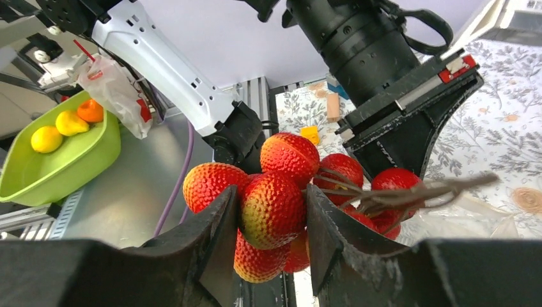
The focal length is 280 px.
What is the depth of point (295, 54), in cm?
69.8
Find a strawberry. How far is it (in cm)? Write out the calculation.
Location: (288, 155)
Opposite edges: (263, 145), (317, 169)
Size in the image = sqrt((317 - 263)^2 + (169 - 145)^2) = 59 px
True size ≈ 3.5 cm
Depth = focal length * true size / size in the image = 280 * 3.5 / 59 = 16.6 cm
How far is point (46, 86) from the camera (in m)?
1.106
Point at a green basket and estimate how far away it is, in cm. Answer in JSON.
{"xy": [40, 188], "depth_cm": 57.9}
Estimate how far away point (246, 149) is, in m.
0.430
